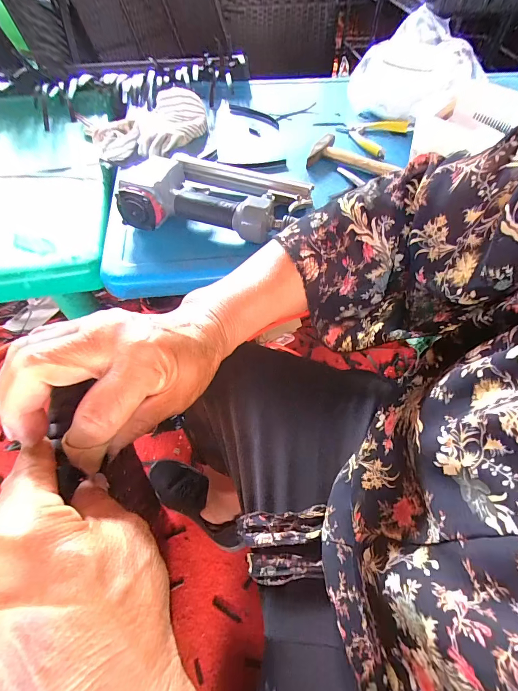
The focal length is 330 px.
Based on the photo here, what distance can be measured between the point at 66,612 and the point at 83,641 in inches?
0.41

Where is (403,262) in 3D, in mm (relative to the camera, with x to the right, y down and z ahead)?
(117, -67, 268)

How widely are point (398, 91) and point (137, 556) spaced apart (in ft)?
2.618

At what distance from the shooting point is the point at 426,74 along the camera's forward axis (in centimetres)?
58.1

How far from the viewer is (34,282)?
44.0cm

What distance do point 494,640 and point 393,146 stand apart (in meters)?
0.685

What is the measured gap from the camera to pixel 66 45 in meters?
0.839

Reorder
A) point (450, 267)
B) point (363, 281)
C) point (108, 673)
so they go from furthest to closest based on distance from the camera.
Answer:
point (363, 281) > point (450, 267) > point (108, 673)

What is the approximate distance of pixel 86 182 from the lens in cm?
57.1

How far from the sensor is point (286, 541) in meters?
0.307

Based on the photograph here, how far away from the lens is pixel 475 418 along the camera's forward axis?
17.9 centimetres

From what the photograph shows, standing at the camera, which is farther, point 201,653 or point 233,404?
point 201,653

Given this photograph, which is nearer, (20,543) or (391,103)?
(20,543)

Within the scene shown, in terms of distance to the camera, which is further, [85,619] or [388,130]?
[388,130]

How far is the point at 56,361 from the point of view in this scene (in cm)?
15.1

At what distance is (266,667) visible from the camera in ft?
0.928

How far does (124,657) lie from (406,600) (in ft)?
0.467

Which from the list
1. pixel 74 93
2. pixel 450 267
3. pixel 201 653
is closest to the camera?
pixel 450 267

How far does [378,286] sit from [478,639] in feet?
0.707

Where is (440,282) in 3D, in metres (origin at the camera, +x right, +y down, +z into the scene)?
(0.129, -0.045, 0.236)

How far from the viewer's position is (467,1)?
1.040 metres

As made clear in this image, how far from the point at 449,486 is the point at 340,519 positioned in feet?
0.435

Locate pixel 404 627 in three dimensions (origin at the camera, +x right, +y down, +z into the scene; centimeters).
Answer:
(7.7, 14.8, 17.5)
